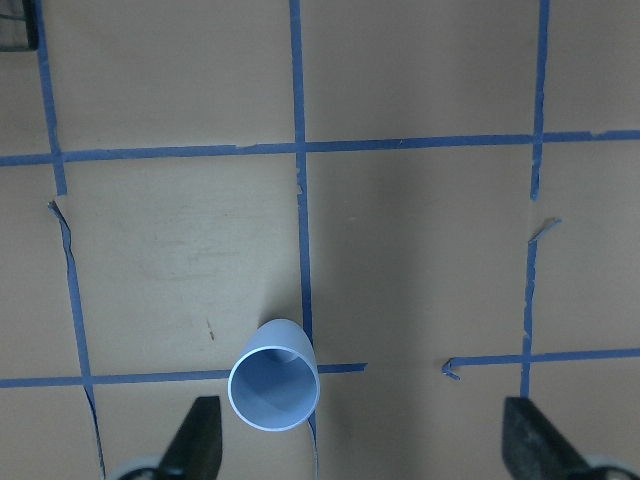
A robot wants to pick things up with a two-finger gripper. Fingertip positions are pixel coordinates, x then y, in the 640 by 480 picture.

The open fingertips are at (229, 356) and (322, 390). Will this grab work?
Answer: Yes

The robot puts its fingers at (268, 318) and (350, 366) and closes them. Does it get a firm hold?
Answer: No

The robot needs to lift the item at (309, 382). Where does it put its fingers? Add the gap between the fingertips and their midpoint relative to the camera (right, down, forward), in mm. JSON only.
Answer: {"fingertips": [[226, 367], [325, 379]], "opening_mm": 90, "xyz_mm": [-42, 119, 418]}

